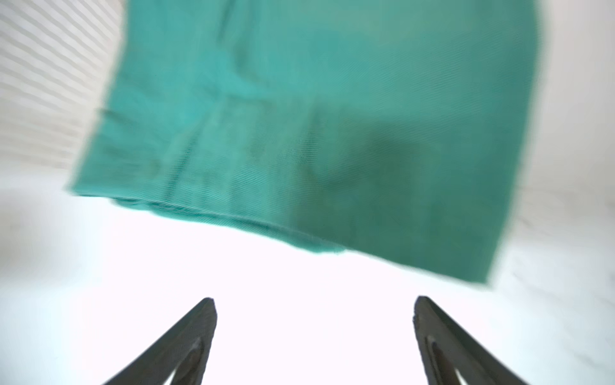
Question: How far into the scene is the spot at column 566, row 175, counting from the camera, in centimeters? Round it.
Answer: 16

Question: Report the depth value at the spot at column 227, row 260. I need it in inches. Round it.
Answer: 8

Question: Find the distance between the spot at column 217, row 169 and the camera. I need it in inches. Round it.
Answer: 7

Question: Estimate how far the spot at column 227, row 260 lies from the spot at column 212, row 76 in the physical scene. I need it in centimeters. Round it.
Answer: 15

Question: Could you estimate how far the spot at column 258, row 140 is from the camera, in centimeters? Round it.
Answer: 16

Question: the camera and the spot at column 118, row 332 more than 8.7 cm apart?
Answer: yep

